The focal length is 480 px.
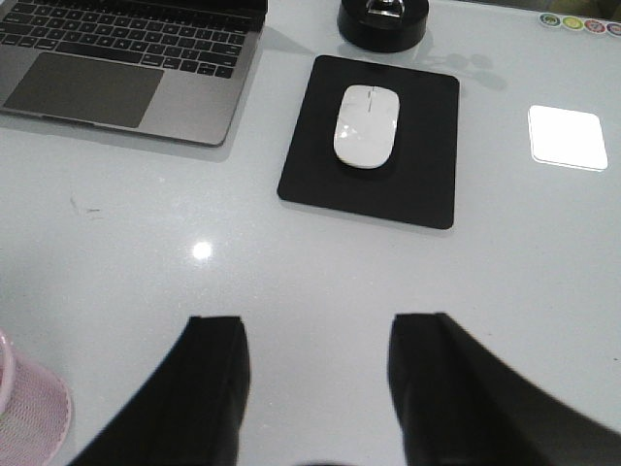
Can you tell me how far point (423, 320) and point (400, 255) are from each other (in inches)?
12.07

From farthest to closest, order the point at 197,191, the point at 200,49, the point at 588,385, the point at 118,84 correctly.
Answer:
the point at 200,49
the point at 118,84
the point at 197,191
the point at 588,385

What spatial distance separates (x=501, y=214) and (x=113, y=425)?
0.423 m

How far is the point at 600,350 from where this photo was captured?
0.375m

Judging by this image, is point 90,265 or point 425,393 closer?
point 425,393

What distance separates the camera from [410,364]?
0.096 meters

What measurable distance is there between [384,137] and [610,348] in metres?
0.254

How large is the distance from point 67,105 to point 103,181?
98mm

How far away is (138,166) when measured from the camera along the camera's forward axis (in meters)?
0.451

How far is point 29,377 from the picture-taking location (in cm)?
27.8

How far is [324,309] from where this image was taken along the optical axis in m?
0.383

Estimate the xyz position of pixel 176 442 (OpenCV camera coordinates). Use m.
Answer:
(-0.020, 0.034, 0.074)

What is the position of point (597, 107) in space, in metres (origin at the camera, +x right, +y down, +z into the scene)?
(0.315, -0.125, 0.525)

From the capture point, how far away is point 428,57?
1.832ft

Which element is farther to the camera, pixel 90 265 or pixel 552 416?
pixel 90 265

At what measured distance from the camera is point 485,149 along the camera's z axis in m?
0.484

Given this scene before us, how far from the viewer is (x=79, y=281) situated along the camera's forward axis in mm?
386

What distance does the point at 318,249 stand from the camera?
1.353ft

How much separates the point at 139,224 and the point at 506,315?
1.036ft

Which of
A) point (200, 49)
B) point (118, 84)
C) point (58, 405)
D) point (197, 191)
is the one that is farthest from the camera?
point (200, 49)

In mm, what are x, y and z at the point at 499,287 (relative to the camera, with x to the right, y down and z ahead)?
(160, 55, 400)

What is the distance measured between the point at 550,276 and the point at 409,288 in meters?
0.122

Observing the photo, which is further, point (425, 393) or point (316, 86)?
point (316, 86)
